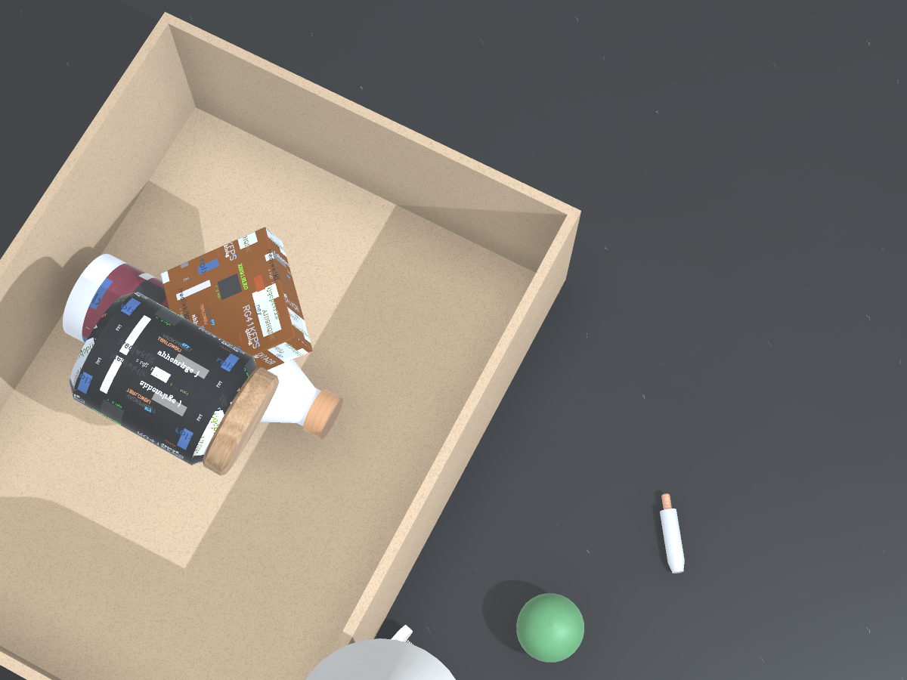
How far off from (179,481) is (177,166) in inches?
9.01

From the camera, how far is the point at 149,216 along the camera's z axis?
106.3 cm

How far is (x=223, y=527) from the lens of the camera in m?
0.99

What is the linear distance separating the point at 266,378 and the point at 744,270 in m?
0.36

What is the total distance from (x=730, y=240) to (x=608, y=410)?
0.15 m

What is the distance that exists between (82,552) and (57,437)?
0.08m

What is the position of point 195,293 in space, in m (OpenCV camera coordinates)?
(-0.163, -0.029, 0.957)

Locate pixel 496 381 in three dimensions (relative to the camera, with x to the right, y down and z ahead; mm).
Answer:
(26, 26, 941)

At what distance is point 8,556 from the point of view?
986 millimetres

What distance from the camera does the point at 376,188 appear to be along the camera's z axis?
1059mm

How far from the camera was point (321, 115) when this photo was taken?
99.0 centimetres

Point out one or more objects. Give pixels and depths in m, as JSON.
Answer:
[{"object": "ball", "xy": [550, 628], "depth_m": 0.936}, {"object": "box", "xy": [243, 298], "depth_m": 0.944}]

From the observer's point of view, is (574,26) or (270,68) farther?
(574,26)

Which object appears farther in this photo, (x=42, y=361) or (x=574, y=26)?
(x=574, y=26)

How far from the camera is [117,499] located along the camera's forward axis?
99.9cm

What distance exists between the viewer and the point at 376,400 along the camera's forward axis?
1.02 meters

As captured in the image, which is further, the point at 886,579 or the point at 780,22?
the point at 780,22

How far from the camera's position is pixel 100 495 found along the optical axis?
99.9cm
